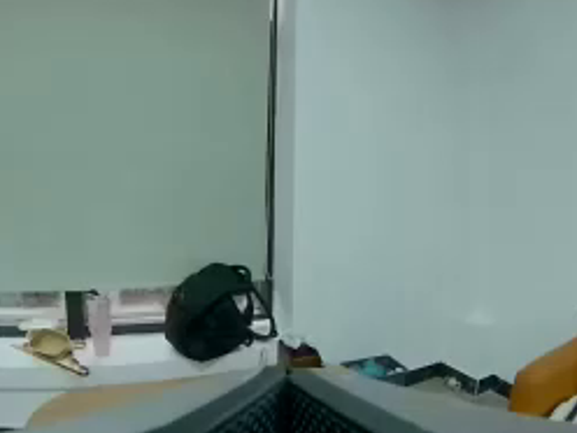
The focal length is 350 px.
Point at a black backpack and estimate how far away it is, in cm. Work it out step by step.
Location: (210, 324)
Edge pixels: (198, 271), (227, 349)
Size in the image = √((227 − 198)² + (349 − 271)²) = 83 px
Actual size ≈ 34.0 cm
Depth = focal length × actual size ÷ size in the image = 350 × 34.0 ÷ 83 = 143.4 cm
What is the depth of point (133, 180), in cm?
144.8
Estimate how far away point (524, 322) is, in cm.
149.4
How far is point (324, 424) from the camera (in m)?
0.088
